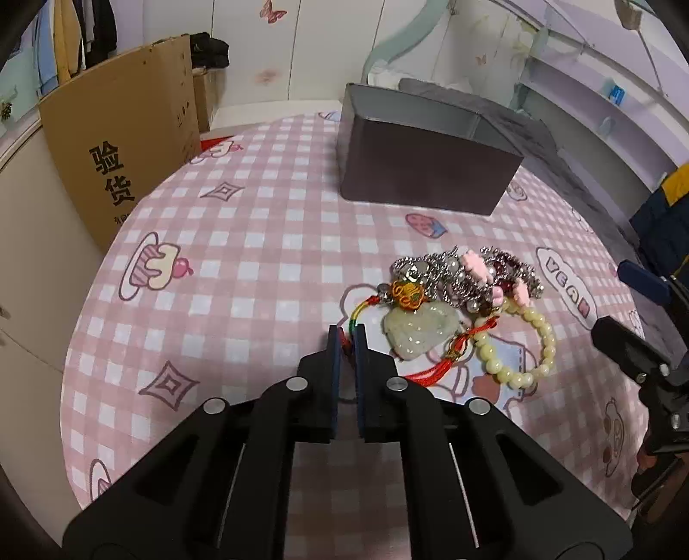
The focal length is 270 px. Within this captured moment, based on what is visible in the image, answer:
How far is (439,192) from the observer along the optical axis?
0.630ft

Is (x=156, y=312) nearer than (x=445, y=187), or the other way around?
(x=156, y=312)

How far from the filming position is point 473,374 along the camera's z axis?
124mm

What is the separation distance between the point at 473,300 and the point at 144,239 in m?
0.215

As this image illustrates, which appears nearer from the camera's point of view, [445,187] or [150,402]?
[150,402]

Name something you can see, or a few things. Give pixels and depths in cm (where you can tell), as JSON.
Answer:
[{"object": "cardboard box", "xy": [125, 142]}, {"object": "pale jade pendant", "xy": [415, 329], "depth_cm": 13.4}, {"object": "pale bead bracelet", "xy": [527, 344]}]

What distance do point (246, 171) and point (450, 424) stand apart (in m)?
0.216

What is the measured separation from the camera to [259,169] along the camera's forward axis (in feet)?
0.667

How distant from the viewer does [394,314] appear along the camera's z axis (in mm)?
138

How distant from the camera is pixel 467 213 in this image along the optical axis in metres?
0.210

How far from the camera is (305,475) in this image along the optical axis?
0.085 metres

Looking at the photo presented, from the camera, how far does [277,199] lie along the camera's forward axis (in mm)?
184

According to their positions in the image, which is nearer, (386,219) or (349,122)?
(349,122)

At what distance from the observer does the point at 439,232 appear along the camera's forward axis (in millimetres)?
187

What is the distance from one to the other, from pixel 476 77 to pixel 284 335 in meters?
1.787

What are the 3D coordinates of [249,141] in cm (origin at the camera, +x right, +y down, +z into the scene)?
(-9.6, -12.2, 23.2)

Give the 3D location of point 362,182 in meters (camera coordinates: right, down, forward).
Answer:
(0.011, -0.058, 0.182)

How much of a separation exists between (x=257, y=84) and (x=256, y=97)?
7.0cm
